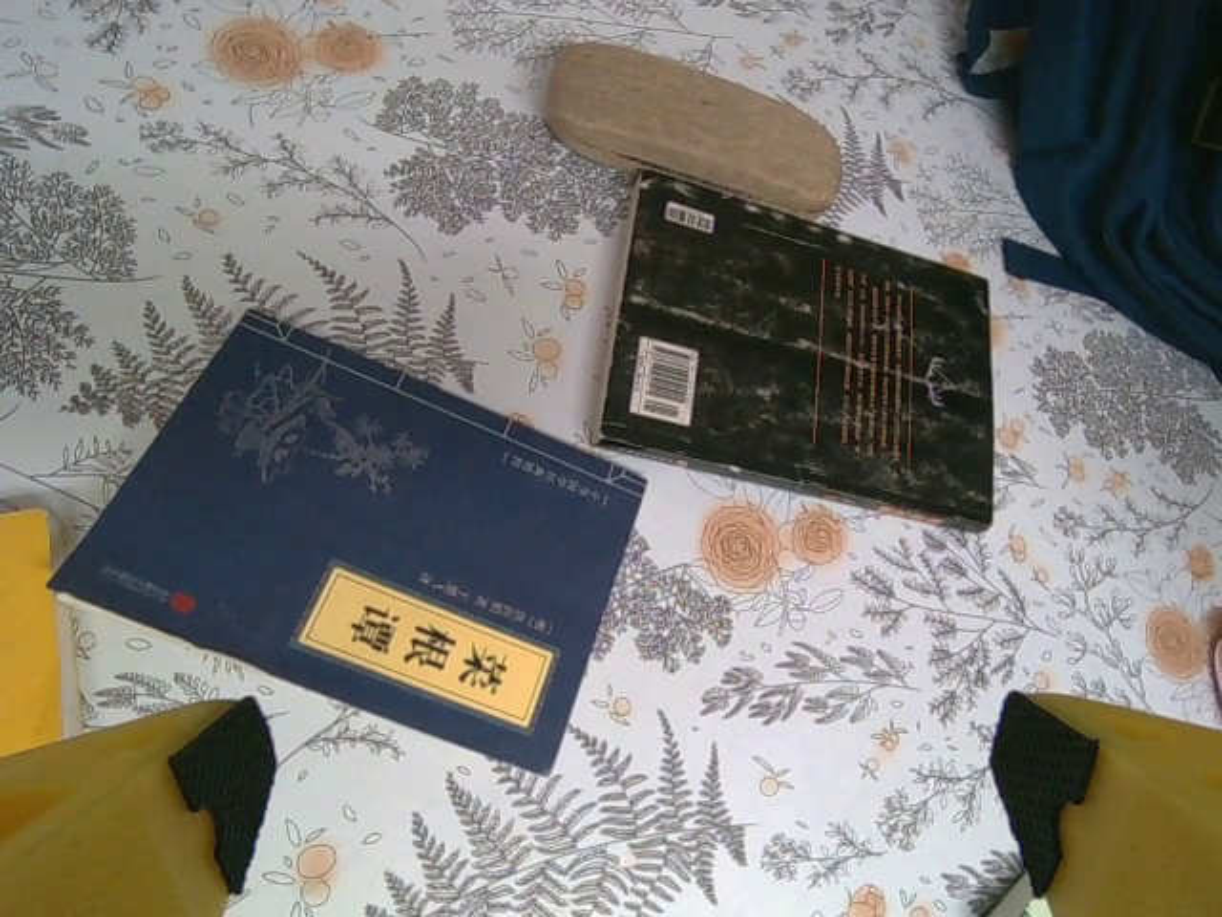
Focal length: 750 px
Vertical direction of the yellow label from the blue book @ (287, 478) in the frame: down
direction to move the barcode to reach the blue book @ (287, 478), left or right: left
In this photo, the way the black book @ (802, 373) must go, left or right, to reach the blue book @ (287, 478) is left.
